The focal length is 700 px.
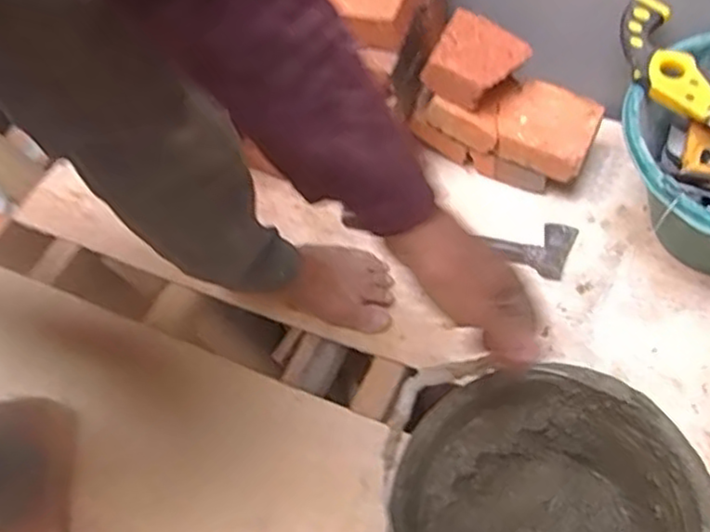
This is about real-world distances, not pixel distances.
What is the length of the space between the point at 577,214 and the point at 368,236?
26.1 centimetres

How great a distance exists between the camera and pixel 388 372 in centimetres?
79.2

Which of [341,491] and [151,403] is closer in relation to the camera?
[341,491]

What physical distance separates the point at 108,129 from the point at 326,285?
364 mm

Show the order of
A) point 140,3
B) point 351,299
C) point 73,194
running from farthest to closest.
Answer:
point 73,194
point 351,299
point 140,3

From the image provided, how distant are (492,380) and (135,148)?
13.31 inches

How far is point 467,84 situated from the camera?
75.8 cm

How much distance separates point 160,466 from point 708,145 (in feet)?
2.199

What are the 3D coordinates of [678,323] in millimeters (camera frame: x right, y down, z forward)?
(366, 65, 749)

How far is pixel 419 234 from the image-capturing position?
0.405m

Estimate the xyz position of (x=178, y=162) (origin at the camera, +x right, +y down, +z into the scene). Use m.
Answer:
(-0.131, -0.081, 0.559)

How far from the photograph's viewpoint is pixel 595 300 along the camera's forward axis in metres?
0.777

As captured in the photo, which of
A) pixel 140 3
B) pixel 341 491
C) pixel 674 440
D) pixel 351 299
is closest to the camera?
pixel 140 3

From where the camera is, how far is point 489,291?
0.411 m

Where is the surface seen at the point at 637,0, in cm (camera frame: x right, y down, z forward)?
(31.3, -29.4, 72.4)

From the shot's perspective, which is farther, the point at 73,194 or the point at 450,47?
the point at 73,194

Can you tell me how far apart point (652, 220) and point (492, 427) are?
0.378 meters

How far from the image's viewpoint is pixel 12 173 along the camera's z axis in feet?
3.548

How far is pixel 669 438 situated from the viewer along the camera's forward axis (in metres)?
0.538

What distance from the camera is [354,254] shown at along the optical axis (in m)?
0.845

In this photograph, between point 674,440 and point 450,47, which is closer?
point 674,440

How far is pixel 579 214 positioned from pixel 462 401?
357mm

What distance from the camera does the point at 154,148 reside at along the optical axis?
0.542 m
